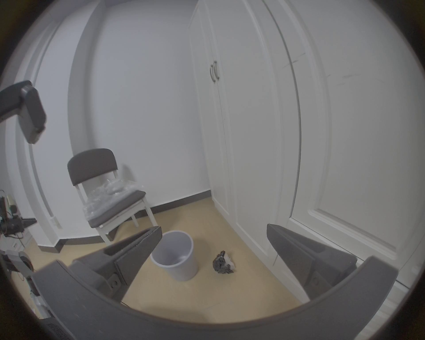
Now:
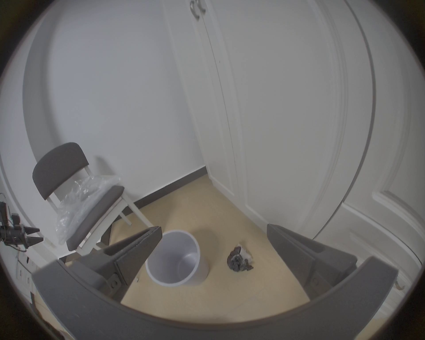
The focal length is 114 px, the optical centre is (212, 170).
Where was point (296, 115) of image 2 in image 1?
[259, 162]
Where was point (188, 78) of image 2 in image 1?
[204, 122]
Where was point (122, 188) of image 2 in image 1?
[144, 193]
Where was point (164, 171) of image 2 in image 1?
[176, 188]
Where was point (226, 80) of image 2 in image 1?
[227, 133]
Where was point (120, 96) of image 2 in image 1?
[151, 123]
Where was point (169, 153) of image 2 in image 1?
[182, 174]
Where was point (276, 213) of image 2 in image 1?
[254, 228]
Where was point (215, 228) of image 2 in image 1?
[209, 240]
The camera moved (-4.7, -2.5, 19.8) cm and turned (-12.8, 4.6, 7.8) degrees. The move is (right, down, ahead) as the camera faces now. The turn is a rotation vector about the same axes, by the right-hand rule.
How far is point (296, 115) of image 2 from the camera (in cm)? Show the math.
Same point in image 1: (259, 162)
Lens distortion: too large to triangulate
Depth by eye ≈ 19.1 cm
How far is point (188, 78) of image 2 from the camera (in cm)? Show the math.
Same point in image 1: (204, 122)
Lens distortion: too large to triangulate
Depth by eye ≈ 48.8 cm
